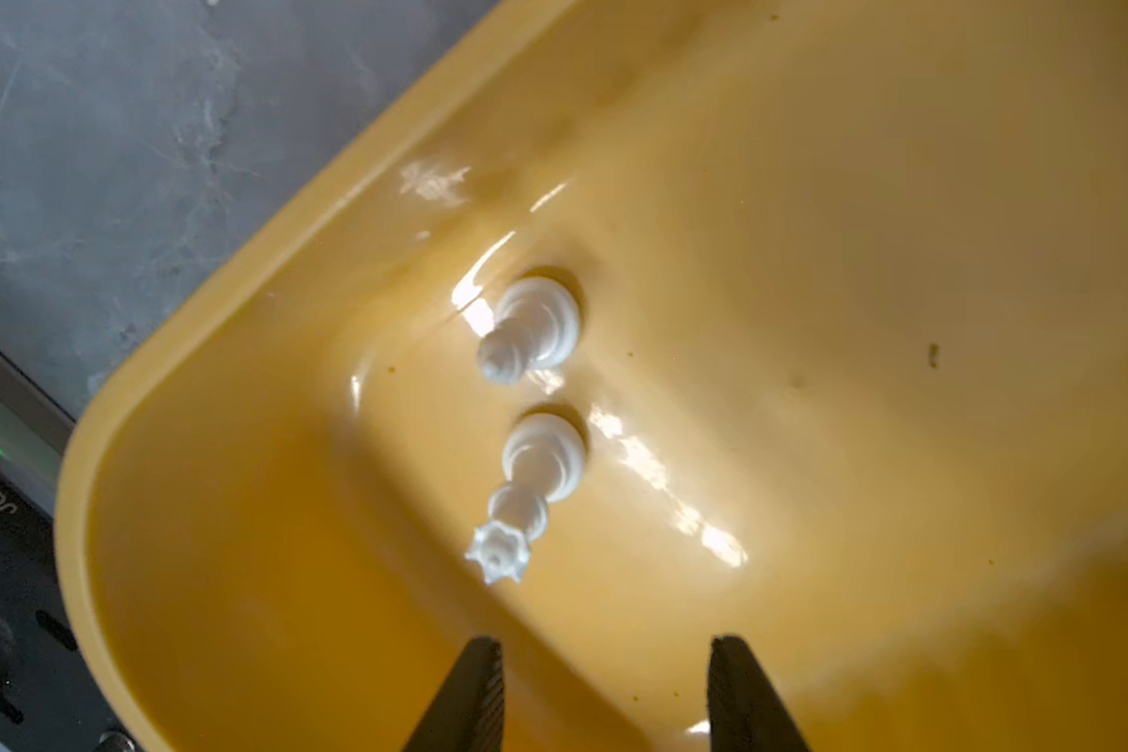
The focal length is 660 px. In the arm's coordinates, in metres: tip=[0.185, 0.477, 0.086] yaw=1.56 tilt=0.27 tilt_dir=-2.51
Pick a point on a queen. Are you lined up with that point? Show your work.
Queen: pixel (536, 479)
Spot straight below the gripper: (641, 452)
Gap right in the picture ≈ -0.021 m
Gap up in the picture ≈ 0.001 m
Picture right, in the arm's axes = (cos(yaw), sin(yaw)) = (cos(1.56), sin(1.56)) = (0.011, 1.000)
Picture up, in the arm's axes = (-sin(yaw), cos(yaw)) = (-1.000, 0.011)
Move = gap right · picture right + gap up · picture up = -0.021 · (0.011, 1.000) + 0.001 · (-1.000, 0.011) = (-0.001, -0.021) m
New position = tip + move = (0.185, 0.477) + (-0.001, -0.021) = (0.184, 0.456) m
Length of the move = √((-0.001)² + (-0.021)²) = 0.021 m
Lined up (within 0.02 m)? 0.021 ≥ 0.02, so no
